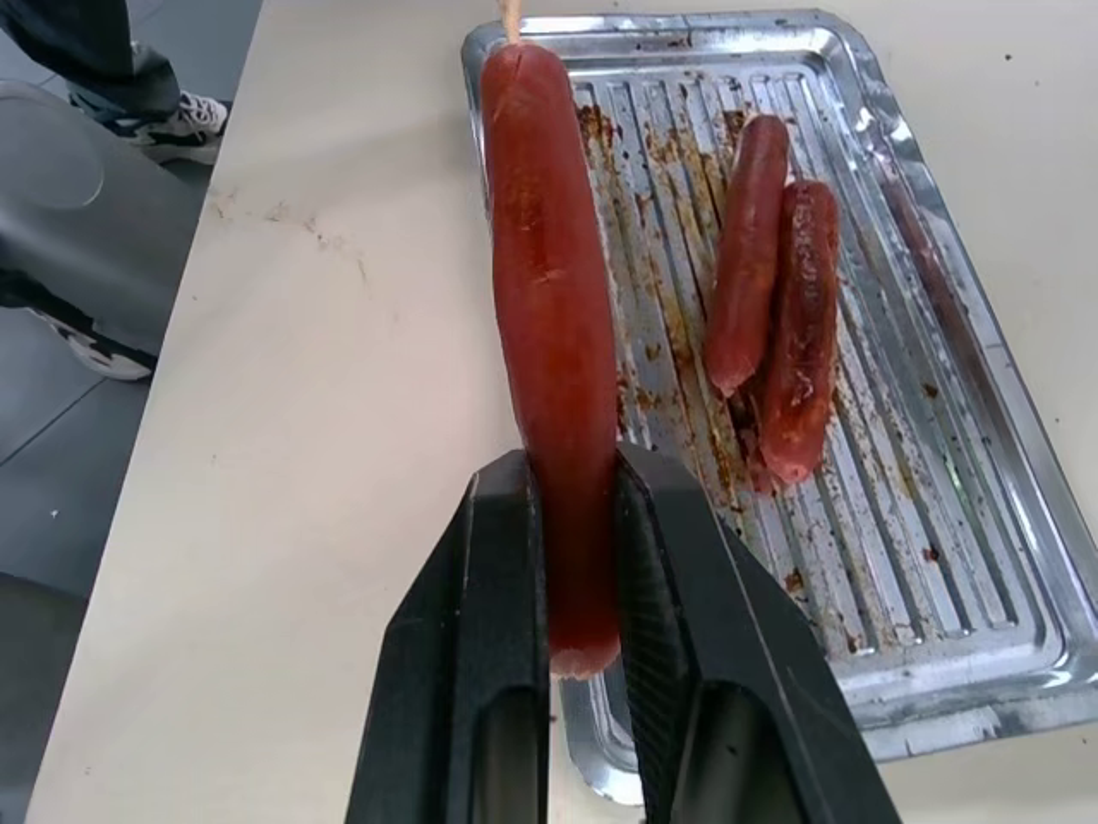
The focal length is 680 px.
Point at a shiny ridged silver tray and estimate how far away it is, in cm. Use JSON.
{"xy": [935, 558], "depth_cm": 18.5}
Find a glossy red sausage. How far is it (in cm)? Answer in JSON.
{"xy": [798, 390], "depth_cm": 18.7}
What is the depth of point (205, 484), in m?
0.181
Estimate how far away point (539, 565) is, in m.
0.069
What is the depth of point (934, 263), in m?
0.211
